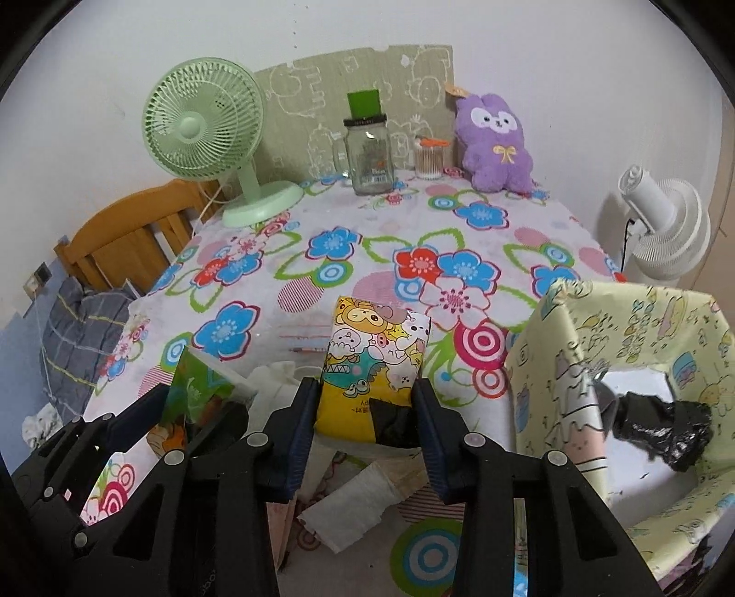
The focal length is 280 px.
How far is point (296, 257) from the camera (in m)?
0.353
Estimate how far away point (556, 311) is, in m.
0.117
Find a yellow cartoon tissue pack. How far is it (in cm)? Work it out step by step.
Pixel: (376, 349)
Edges: (323, 365), (416, 378)
Size in the image = √((416 - 323)² + (378 - 365)²) = 94 px
Actual size ≈ 3.9 cm
Distance = focal length × actual size / size in the image = 280 × 3.9 / 94 = 11.6 cm
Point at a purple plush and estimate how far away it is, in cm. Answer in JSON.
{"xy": [499, 162], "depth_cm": 38.6}
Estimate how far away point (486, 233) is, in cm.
33.5
